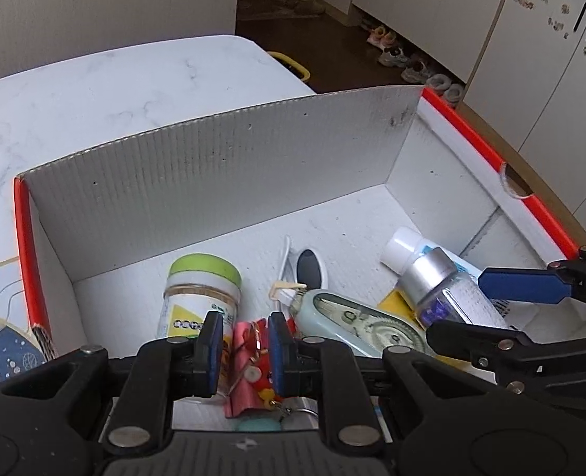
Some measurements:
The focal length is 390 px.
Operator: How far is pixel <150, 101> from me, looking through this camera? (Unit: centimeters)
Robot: Looks like 37.1 centimeters.
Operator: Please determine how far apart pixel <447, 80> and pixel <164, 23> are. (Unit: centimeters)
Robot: About 149.5 centimeters.
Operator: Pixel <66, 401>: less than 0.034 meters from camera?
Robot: no
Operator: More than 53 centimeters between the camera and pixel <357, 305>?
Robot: no
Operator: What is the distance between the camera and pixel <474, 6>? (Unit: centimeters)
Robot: Close to 148.8 centimeters.
